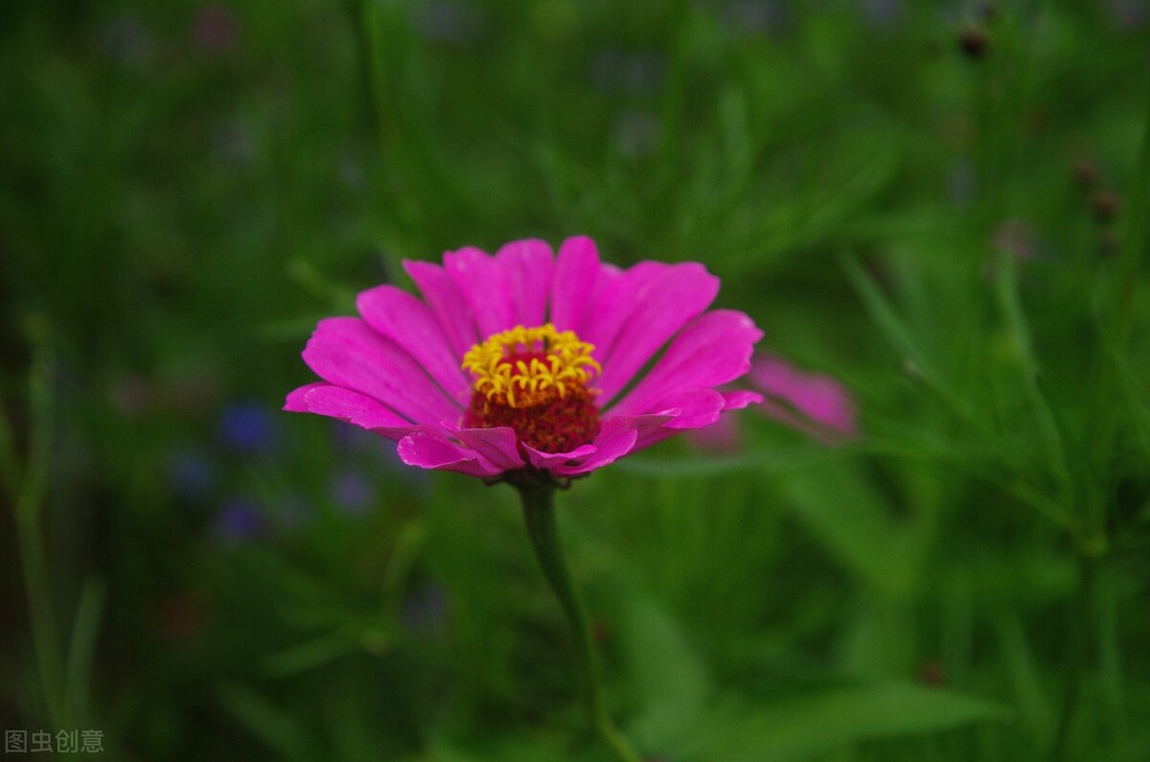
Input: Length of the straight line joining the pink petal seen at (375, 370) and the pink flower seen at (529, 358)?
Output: about 0.023 m
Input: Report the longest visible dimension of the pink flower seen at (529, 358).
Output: about 0.061 m
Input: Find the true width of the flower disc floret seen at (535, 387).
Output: about 0.019 m
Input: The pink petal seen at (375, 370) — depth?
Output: about 0.192 m
